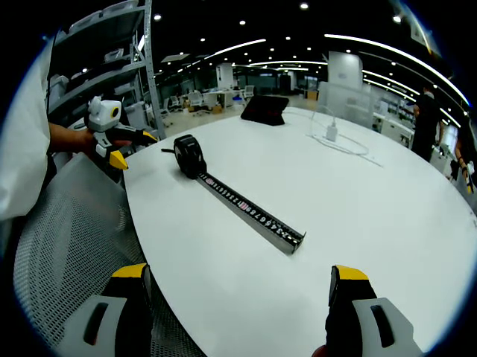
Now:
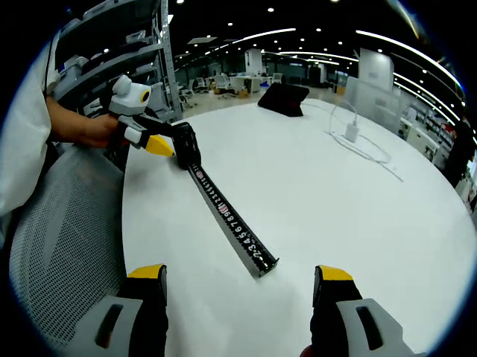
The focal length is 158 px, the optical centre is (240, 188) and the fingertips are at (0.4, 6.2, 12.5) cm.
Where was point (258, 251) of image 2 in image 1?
[285, 232]
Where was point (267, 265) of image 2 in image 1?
[297, 242]
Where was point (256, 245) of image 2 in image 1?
[283, 228]
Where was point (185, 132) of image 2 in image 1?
[191, 144]
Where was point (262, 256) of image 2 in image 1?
[290, 236]
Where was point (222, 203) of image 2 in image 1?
[241, 201]
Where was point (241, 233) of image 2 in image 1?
[266, 221]
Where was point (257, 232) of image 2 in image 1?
[278, 220]
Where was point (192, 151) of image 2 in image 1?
[198, 161]
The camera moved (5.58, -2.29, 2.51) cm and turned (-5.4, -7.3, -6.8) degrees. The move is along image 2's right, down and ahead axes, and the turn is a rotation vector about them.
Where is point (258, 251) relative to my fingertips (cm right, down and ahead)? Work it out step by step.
Same point in image 1: (285, 232)
Lens distortion: small
Without the rotation = (285, 232) rotated by (5.4, 7.3, 6.8) degrees = (301, 224)
Disparity in x = 301 − 258 = 43 px
Pixels from centre = 301 − 240 = 61 px
Depth = (focal length × move right − pixels from centre × move ahead) / disparity = (158 × 5.58 − 61 × 2.51) / 43 = (881.64 − 153.11) / 43 = 728.53 / 43 = 16.9 cm
Right of the camera ≈ 2.0 cm
Down from the camera ≈ 7.1 cm
From the fingertips = (right, down, depth) − fingertips = (2.0, 7.1, 16.9) − (0.4, 6.2, 12.5) = (1.6, 0.9, 4.4) cm
Would the fingertips close on that exact spot? no
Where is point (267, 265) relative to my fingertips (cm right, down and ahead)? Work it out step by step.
Same point in image 1: (297, 242)
Lens distortion: small
Without the rotation = (297, 242) rotated by (5.4, 7.3, 6.8) degrees = (313, 236)
Disparity in x = 313 − 267 = 46 px
Pixels from centre = 313 − 240 = 73 px
Depth = (focal length × move right − pixels from centre × move ahead) / disparity = (158 × 5.58 − 73 × 2.51) / 46 = (881.64 − 183.23) / 46 = 698.41 / 46 = 15.2 cm
Right of the camera ≈ 2.9 cm
Down from the camera ≈ 8.2 cm
From the fingertips = (right, down, depth) − fingertips = (2.9, 8.2, 15.2) − (0.4, 6.2, 12.5) = (2.5, 2.0, 2.7) cm
Would the fingertips close on that exact spot? no
